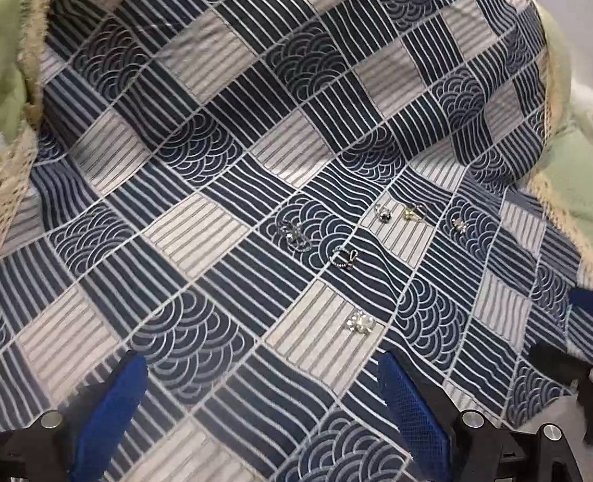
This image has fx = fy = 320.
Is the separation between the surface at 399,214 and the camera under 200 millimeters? No.
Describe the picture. Several small, shiny pieces that look like jewelry lie scattered on a navy and white patterned cloth, with a gripper's blue-padded fingers at the bottom.
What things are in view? Patterned cloth, small shiny jewelry-like items, blue-padded gripper fingers, pale green fabric
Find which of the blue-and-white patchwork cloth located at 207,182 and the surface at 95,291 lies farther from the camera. Looking at the blue-and-white patchwork cloth located at 207,182 and the surface at 95,291, the one further back is the blue-and-white patchwork cloth located at 207,182.
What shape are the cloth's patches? Squares or diamonds
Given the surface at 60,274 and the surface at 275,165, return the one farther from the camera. Of the surface at 60,274 and the surface at 275,165, the camera is farther from the surface at 275,165.
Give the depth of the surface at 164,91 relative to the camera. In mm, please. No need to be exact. From the lens, the surface at 164,91 is about 277 millimeters away.
